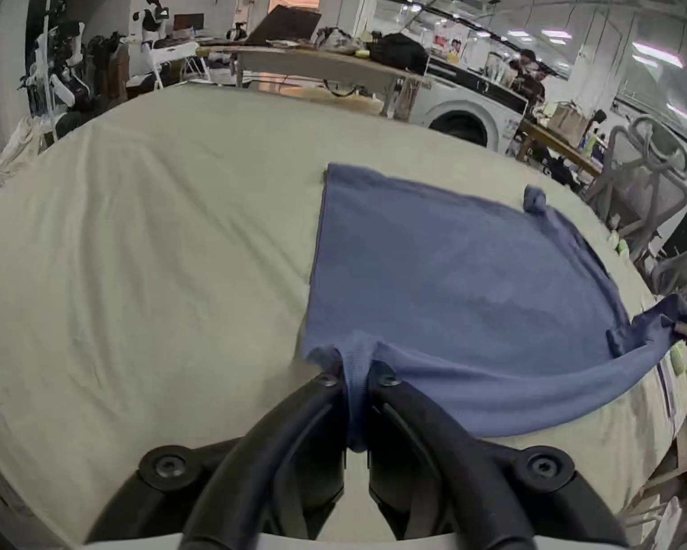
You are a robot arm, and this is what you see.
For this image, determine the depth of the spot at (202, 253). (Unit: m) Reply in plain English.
Along the camera's viewing axis, the spot at (202, 253) is 0.240 meters out.
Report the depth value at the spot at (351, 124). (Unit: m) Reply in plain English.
From the viewpoint of this photo, the spot at (351, 124) is 0.612 meters away.
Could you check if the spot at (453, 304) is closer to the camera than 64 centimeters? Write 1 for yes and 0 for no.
1
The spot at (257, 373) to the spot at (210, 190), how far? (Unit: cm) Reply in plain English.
distance from the spot at (257, 373) to the spot at (210, 190) is roughly 25.0 centimeters
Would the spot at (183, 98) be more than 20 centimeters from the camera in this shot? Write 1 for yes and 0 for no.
1
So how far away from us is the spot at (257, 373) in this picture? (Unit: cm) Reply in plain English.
Measured from the camera, the spot at (257, 373) is 18.4 centimeters away.
